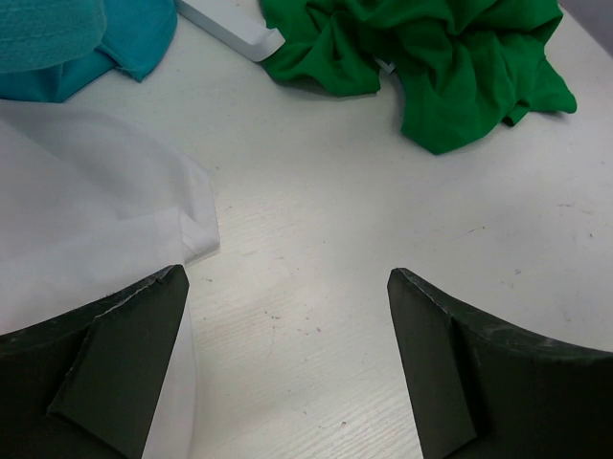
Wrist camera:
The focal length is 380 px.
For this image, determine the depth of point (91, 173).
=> Approximately 27.9 cm.
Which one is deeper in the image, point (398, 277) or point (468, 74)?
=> Point (468, 74) is deeper.
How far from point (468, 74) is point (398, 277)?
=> My estimate is 30.4 cm.
